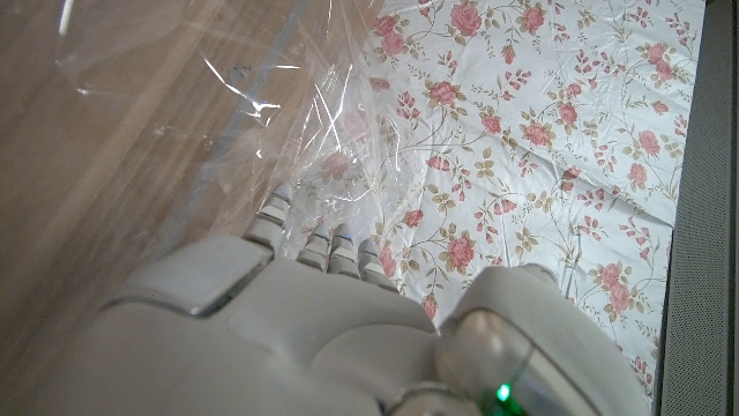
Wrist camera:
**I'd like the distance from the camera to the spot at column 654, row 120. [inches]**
25.7in.

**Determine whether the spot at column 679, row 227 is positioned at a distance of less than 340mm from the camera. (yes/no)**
No.

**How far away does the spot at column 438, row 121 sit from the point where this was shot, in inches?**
22.4in.

